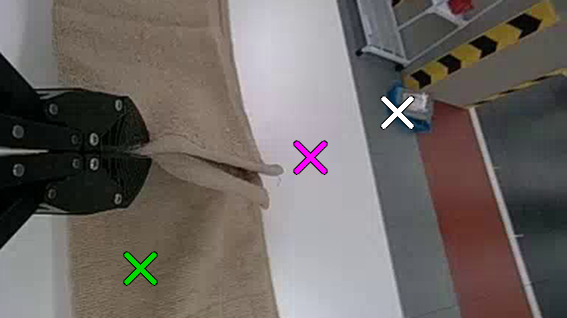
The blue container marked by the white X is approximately 26.4 cm in width.
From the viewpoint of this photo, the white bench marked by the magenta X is 39.6 cm away.
